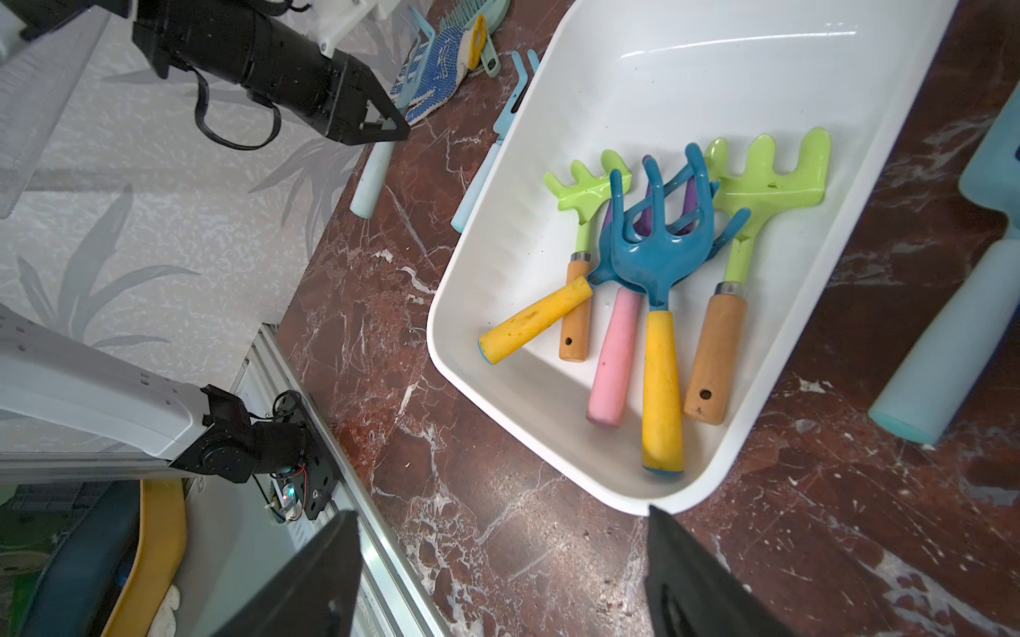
Query: Should a rope on the wooden handle @ 710,386 be pulled rightwards to centre it in the frame?
Result: no
Query: Suppose a straight sweep across the picture passes the wooden handle @ 710,386 and then the yellow handle @ 508,337. Does it end on the right or left side?
Result: left
